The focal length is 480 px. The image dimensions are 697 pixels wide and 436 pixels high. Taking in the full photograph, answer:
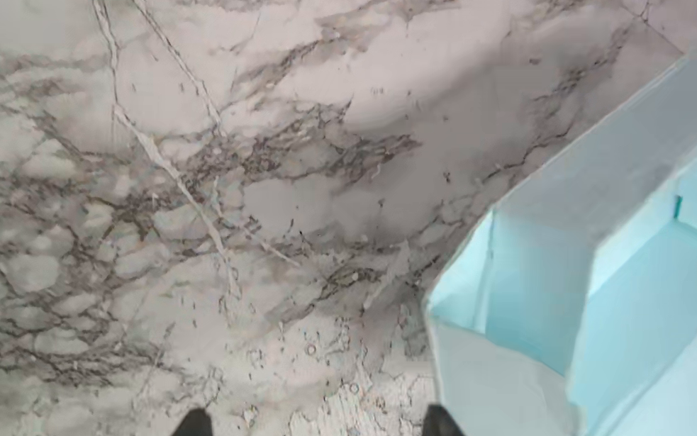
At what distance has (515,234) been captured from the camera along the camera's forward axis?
158 mm

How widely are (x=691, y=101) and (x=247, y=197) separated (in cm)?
23.1

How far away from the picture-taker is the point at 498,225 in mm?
162

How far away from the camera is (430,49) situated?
354 mm

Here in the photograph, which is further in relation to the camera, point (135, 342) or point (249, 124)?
point (249, 124)

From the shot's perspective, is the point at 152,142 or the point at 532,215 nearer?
the point at 532,215

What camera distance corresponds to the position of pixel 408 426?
277mm

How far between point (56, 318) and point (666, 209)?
1.133 ft

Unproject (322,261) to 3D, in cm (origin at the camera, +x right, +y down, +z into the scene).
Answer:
(-1.7, 2.4, 30.0)

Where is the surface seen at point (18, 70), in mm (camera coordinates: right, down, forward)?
(-243, -101, 321)

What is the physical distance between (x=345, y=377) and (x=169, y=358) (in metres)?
0.101

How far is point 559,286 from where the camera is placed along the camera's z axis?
0.150 m

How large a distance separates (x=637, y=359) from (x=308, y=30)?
10.93 inches

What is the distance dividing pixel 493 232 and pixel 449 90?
0.667ft

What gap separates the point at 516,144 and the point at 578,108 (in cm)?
5.7

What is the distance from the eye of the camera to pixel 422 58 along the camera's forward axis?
35.1cm

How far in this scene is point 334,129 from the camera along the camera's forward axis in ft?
1.075

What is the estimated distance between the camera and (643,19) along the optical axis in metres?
0.377

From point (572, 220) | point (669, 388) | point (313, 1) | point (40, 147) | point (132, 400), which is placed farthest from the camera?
point (313, 1)

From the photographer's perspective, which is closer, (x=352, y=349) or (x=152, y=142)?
(x=352, y=349)

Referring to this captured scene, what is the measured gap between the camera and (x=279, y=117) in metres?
0.327

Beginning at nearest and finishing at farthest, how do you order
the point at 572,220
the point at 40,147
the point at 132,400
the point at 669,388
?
the point at 572,220 → the point at 669,388 → the point at 132,400 → the point at 40,147

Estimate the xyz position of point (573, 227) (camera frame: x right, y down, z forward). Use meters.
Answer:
(0.065, 0.001, 0.146)
